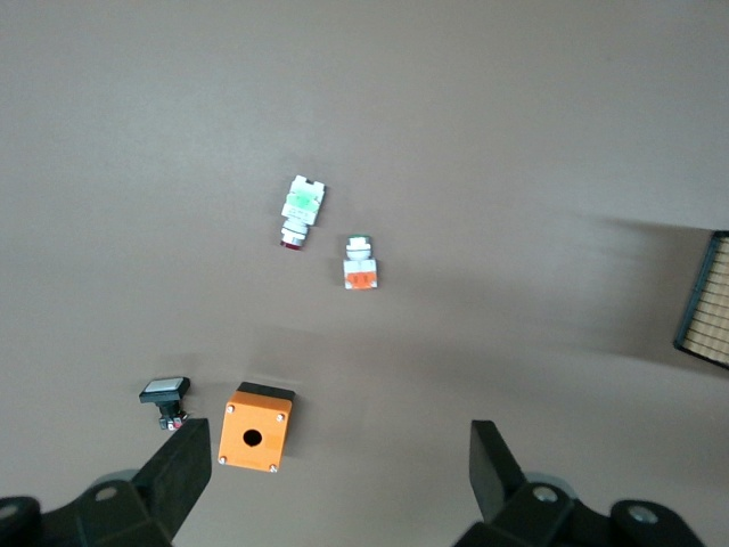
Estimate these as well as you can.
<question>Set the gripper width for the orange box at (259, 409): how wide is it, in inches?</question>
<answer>2.9 inches</answer>
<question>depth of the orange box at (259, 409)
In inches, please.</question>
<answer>19.8 inches</answer>
